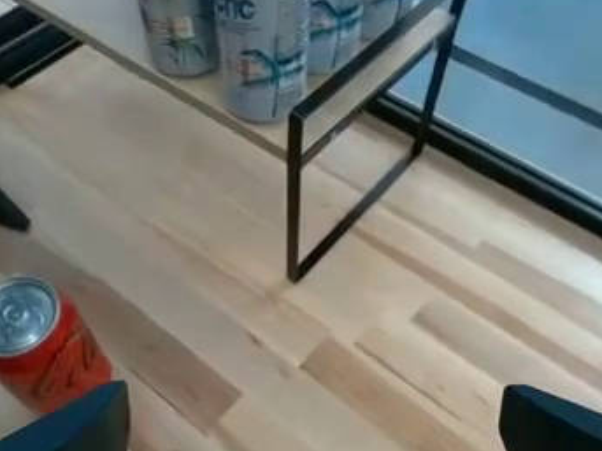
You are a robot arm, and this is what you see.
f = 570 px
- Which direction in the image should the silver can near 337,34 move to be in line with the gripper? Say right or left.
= left
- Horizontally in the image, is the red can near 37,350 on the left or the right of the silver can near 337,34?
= left
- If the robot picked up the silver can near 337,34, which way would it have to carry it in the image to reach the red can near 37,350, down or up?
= down
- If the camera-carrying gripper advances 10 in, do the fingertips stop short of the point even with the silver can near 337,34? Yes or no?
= Yes
